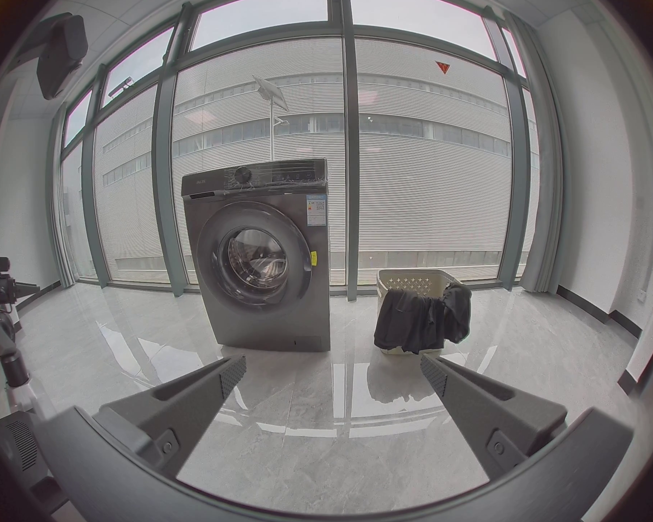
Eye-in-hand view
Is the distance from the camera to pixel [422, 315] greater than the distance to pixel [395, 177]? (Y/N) N
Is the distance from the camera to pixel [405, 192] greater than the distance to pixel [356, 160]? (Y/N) Y
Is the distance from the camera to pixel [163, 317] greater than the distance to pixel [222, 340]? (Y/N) Y
